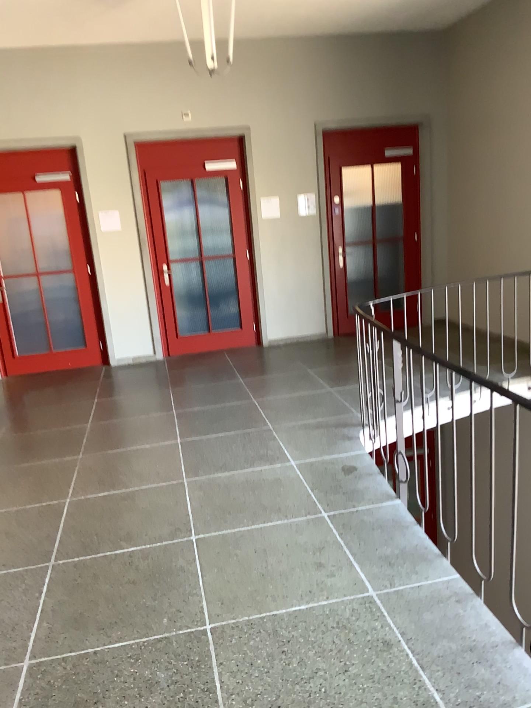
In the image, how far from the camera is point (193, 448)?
4.13 m

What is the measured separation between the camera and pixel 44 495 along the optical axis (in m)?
3.57

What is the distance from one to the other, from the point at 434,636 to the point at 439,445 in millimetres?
782

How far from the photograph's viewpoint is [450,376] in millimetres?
2502

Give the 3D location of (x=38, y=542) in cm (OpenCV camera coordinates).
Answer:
(-117, 101, 304)

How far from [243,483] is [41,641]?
1.47 metres

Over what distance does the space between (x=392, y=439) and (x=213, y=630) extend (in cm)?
139

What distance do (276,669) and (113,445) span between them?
2531mm

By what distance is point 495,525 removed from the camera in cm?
218

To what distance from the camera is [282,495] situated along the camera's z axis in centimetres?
336

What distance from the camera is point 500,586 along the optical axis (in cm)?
221

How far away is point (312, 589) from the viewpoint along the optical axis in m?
2.49

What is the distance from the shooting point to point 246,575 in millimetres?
2619

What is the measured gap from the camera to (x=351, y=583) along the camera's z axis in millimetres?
2506

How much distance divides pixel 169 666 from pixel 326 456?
1927mm

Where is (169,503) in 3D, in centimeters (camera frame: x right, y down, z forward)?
(-54, 89, 334)

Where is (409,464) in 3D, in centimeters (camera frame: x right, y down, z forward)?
(75, 61, 303)

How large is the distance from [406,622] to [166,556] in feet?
3.83
